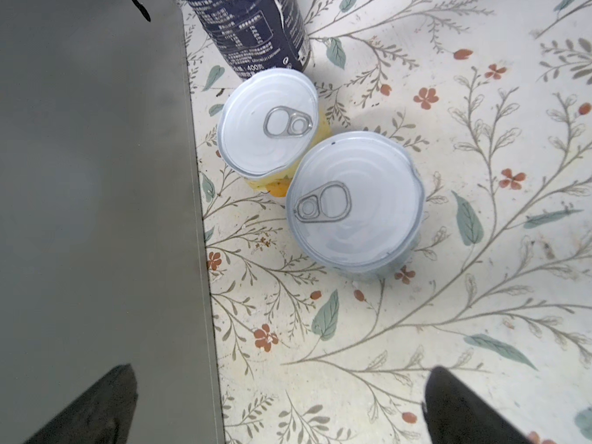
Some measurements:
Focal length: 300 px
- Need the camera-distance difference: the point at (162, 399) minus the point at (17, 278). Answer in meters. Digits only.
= 0.06
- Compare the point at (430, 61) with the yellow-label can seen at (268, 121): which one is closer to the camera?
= yellow-label can seen at (268, 121)
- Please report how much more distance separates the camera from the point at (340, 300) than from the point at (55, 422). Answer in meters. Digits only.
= 0.15
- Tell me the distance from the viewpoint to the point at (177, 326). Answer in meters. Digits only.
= 0.20
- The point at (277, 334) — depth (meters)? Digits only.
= 0.22
